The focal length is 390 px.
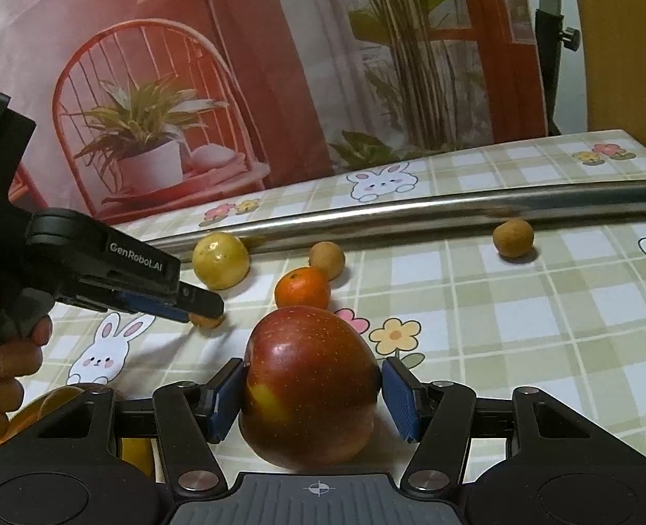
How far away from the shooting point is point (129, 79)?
23.36 inches

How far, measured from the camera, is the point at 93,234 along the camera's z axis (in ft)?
0.494

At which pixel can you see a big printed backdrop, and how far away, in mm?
[238,44], 561 mm

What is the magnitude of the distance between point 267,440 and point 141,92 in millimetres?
692

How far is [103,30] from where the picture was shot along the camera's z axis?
53.3 cm

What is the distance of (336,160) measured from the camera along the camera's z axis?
0.677 meters

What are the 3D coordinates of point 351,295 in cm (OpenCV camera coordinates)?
(2.0, 2.3, 27.6)

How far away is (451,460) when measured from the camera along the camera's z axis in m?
0.062

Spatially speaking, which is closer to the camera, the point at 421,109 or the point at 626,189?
the point at 626,189

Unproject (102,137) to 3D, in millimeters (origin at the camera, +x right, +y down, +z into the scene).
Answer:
(-437, -253, 663)

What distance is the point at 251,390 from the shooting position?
11.8 cm

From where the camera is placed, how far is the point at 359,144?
2.144 feet

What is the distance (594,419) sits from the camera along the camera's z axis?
0.143 meters

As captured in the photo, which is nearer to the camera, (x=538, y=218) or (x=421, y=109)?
(x=538, y=218)

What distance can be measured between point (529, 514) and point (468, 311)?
195 mm

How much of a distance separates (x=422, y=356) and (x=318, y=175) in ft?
1.742

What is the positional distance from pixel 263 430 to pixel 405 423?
0.045 meters

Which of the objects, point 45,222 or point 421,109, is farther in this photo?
point 421,109

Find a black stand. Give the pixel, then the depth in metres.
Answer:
(550, 34), 0.659 metres
